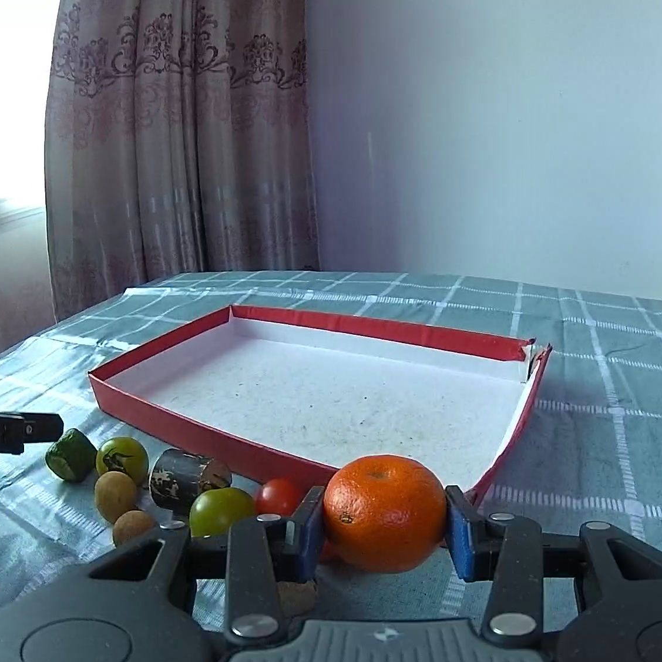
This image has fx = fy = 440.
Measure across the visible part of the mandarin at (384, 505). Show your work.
Physical size ≈ 3.5 cm
Edge pixels: (384, 454), (384, 573)
Size in the image = 573 − 454 = 119 px
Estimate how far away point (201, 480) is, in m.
0.20
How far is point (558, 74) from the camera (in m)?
0.82
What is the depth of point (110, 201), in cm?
85.5
